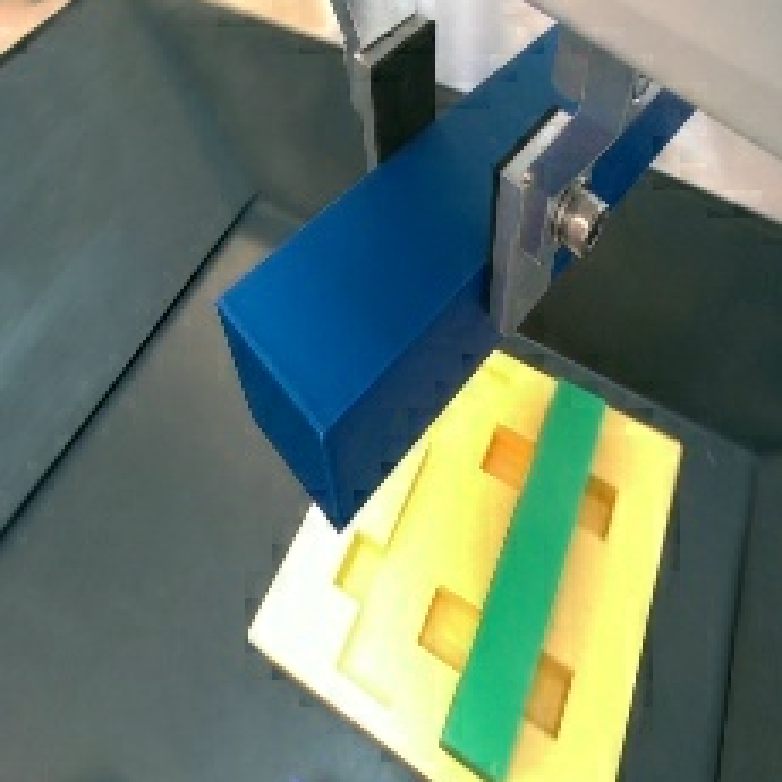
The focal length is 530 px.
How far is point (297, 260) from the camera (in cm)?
12.9
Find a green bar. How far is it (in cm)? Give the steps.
Position in the image: (535, 566)
Edge pixels: (494, 572), (556, 590)
Size in the image = √((556 − 494)² + (590 − 572)²) = 65 px
True size ≈ 3.9 cm
Distance from the camera = focal length × true size ÷ size in the image = 530 × 3.9 ÷ 65 = 31.8 cm
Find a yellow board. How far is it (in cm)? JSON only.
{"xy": [355, 586], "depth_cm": 36.9}
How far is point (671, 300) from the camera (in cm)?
41.5
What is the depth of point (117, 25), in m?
0.514
